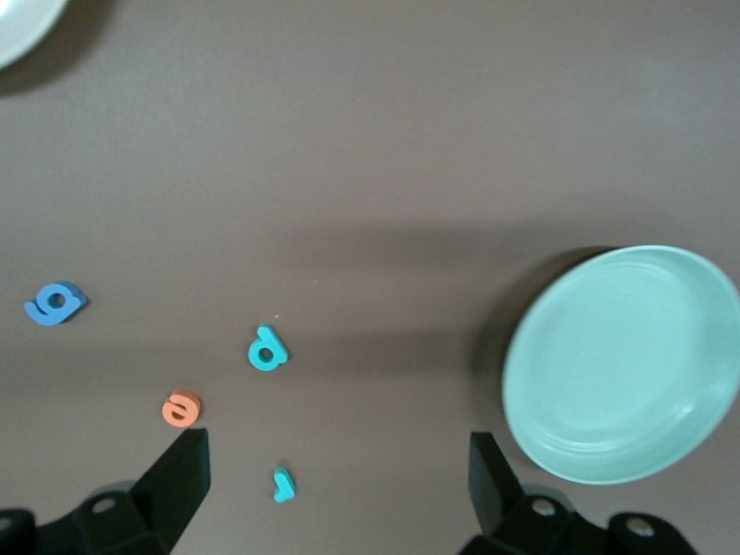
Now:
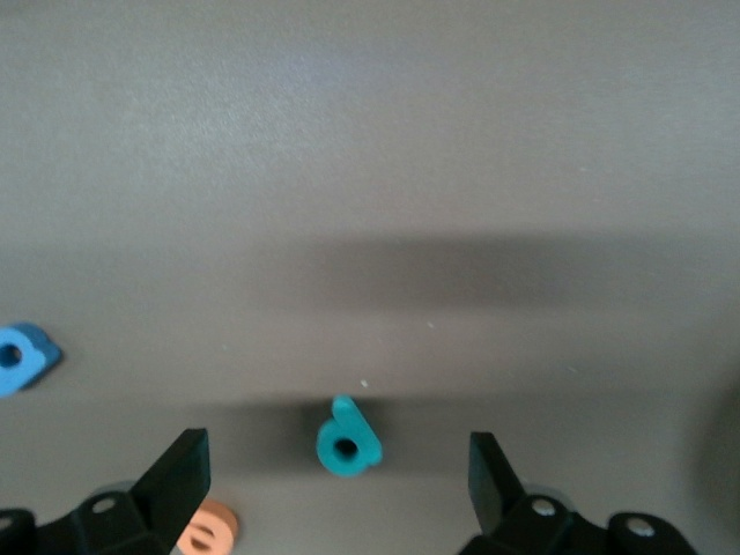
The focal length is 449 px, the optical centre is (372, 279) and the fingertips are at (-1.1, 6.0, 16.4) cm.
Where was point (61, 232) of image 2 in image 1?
[89, 223]
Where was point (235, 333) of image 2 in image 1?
[197, 286]
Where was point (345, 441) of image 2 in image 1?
[265, 350]
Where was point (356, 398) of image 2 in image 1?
[272, 325]
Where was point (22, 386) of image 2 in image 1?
[64, 319]
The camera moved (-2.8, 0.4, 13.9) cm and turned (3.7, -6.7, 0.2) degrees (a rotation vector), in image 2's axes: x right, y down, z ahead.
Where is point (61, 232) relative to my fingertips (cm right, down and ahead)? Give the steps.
Same point in image 1: (89, 223)
Lens distortion: small
Without the rotation = (89, 223) rotated by (-3.7, 6.7, -0.2) degrees = (159, 256)
Shift in x = 159 - 61 = 98 px
Pixels from centre = 159 - 372 = -213 px
Depth = (focal length × move right - pixels from centre × move ahead) / shift = (449 × (-2.8) - (-213) × 13.9) / 98 = (-1257.2 - (-2960.7)) / 98 = 1703.5 / 98 = 17.4 cm
Right of the camera = (x - centre x) × depth / focal length = (61 - 372) × 17.4 / 449 = -12.1 cm
Down from the camera = (y - centre y) × depth / focal length = (232 - 279) × 17.4 / 449 = -1.8 cm
From the fingertips = (right, down, depth) - fingertips = (-12.1, -1.8, 17.4) - (-1.1, 6.0, 16.4) = (-11.0, -7.8, 1.0) cm
If I closed now, would that point be between the fingertips? no
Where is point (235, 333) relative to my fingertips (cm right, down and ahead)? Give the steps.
Same point in image 1: (197, 286)
Lens distortion: small, but the point shifts too little to triangulate reliably
Depth by eye ≈ 18.7 cm
Right of the camera = (x - centre x) × depth / focal length = (235 - 372) × 18.7 / 449 = -5.7 cm
Down from the camera = (y - centre y) × depth / focal length = (333 - 279) × 18.7 / 449 = 2.2 cm
From the fingertips = (right, down, depth) - fingertips = (-5.7, 2.2, 18.7) - (-1.1, 6.0, 16.4) = (-4.6, -3.8, 2.3) cm
If I closed now, would that point be between the fingertips? no
